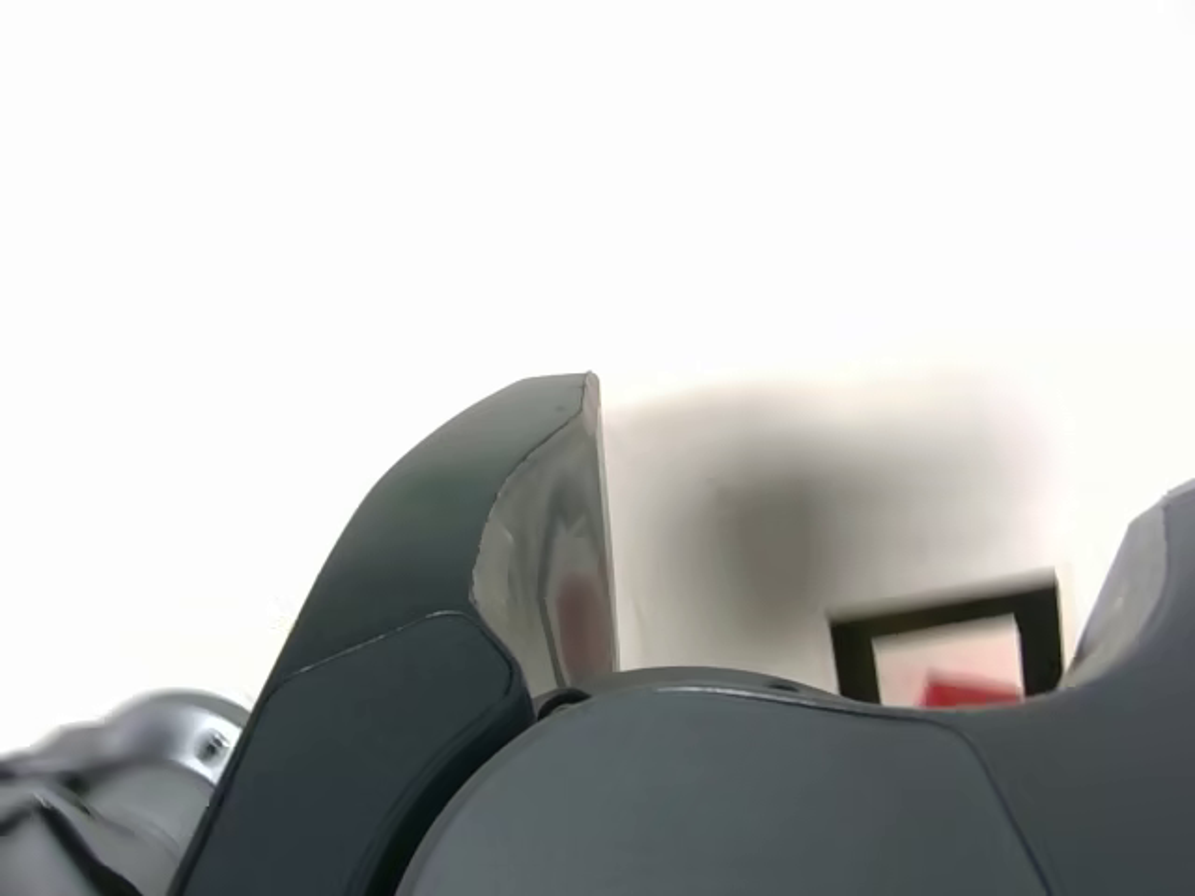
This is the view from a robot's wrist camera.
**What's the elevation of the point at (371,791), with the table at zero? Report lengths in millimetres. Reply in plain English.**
It's 244 millimeters up.

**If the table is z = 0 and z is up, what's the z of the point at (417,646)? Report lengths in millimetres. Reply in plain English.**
It's 231 millimeters up.

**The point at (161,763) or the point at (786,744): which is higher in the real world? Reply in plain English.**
The point at (786,744) is higher.

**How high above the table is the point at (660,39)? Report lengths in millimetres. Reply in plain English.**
It's 0 millimeters up.

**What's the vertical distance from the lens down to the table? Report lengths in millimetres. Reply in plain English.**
The camera is at 296 millimeters.

